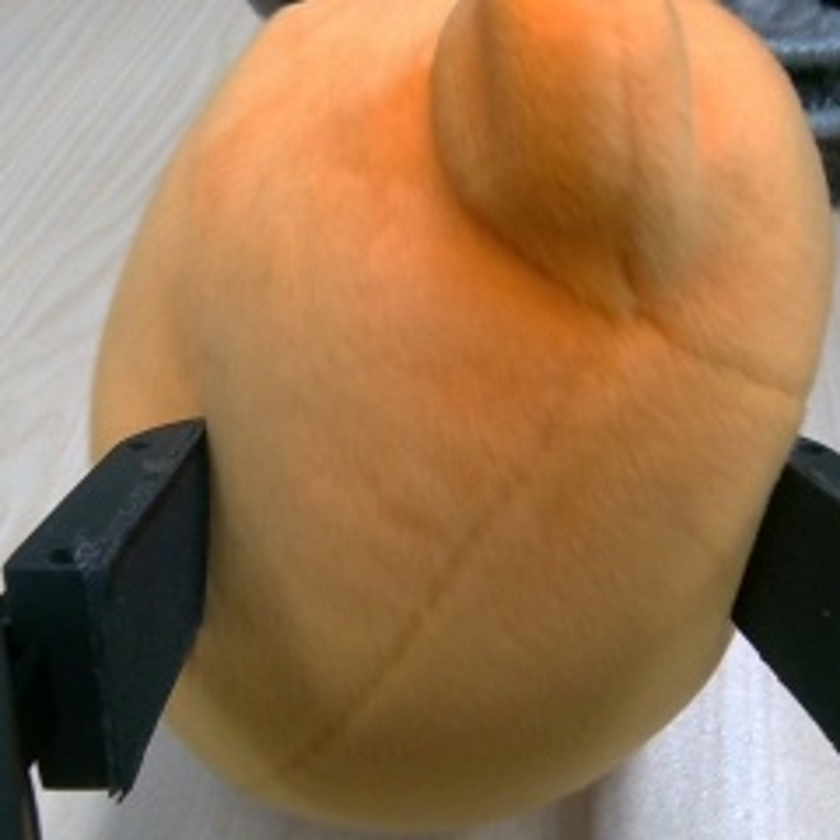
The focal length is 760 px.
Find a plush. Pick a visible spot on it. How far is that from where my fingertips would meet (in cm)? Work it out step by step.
Where the fingertips would meet: at (460, 470), depth: about 11.4 cm
Plush: at (470, 299), depth: about 7.0 cm
Ahead = object depth - fingertip depth = 7.0 - 11.4 = -4.4 cm
Right of the fingertips: about -0.3 cm
Down from the fingertips: about -1.9 cm
Distance = sqrt(ahead^2 + right^2 + down^2) = sqrt((-4.4)^2 + (-0.3)^2 + (-1.9)^2) = 4.8 cm
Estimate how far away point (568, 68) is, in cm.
6.1
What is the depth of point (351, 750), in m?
0.08
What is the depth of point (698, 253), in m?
0.07
